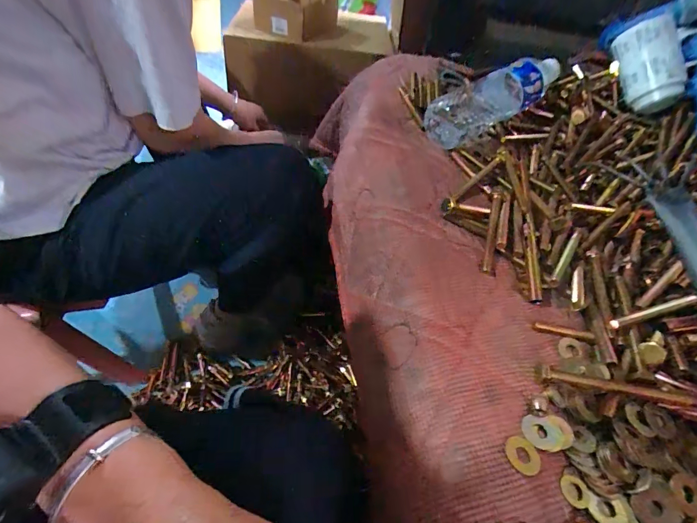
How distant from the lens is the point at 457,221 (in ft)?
1.263

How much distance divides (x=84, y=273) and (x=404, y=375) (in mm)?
432

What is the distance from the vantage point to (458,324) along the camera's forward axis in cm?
31.1

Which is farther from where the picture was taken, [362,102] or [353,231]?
[362,102]

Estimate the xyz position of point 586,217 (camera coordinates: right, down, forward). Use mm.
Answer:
(263, -48, 408)

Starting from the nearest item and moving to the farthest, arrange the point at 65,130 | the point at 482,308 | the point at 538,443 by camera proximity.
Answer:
the point at 538,443 < the point at 482,308 < the point at 65,130

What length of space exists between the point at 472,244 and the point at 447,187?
0.082 meters

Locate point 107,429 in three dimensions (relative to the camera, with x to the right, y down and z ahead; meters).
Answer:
(-0.136, 0.094, 0.208)

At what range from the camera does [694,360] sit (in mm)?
297

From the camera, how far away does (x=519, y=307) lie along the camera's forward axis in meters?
0.337

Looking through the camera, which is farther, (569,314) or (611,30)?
(611,30)

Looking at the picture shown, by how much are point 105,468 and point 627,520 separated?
0.315m

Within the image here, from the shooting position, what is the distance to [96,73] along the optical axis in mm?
407

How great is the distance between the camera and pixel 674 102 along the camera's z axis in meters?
0.461

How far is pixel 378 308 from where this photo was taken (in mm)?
355

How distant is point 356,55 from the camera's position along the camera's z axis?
898 mm

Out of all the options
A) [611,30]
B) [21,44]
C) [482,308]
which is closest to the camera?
[482,308]

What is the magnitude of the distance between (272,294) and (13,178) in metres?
0.452

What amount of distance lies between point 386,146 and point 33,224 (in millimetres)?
408

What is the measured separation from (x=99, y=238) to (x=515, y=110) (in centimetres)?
56.2

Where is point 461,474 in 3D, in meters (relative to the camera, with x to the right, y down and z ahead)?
(0.074, 0.140, 0.243)

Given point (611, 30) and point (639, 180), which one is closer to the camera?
point (639, 180)

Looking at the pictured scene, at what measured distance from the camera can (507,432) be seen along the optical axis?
0.260 metres
